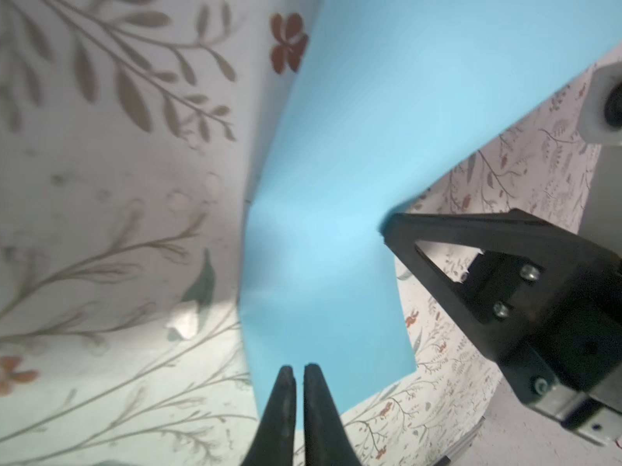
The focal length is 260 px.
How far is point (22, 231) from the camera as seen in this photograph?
0.06 meters

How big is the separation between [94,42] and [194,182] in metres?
0.04

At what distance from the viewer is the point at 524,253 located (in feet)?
0.39

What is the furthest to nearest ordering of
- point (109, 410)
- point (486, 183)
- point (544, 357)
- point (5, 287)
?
point (486, 183), point (544, 357), point (109, 410), point (5, 287)

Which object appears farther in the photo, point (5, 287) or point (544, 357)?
point (544, 357)

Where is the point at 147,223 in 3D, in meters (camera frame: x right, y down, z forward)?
(-0.050, -0.003, 0.078)

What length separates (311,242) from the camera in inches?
4.65

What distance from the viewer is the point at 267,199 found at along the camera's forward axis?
0.10 metres

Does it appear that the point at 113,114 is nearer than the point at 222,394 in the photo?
Yes

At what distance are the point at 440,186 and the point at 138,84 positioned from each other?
164 millimetres

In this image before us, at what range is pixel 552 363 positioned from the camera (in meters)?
0.12

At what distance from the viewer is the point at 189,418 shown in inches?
4.45

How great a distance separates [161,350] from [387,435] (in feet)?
0.90

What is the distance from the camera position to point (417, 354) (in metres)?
0.25

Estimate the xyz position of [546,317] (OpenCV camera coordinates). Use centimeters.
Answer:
(10.4, 3.5, 12.0)

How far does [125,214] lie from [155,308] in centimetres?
3.3

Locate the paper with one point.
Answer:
(355, 161)

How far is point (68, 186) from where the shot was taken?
0.06m
